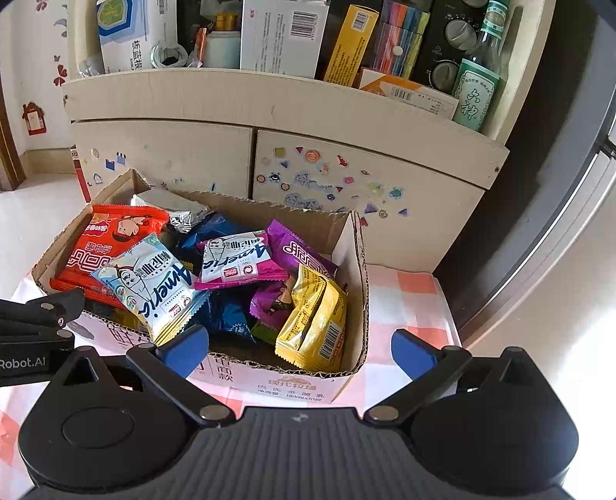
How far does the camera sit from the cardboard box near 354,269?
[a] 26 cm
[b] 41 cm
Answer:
a
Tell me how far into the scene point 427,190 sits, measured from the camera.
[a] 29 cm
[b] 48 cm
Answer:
a
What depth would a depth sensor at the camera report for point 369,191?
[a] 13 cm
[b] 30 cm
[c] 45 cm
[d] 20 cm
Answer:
b
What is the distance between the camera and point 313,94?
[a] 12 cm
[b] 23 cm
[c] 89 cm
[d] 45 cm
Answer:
b
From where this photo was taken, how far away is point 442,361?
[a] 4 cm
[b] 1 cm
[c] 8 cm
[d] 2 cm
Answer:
c
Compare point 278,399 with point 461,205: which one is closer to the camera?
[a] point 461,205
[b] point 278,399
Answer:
b
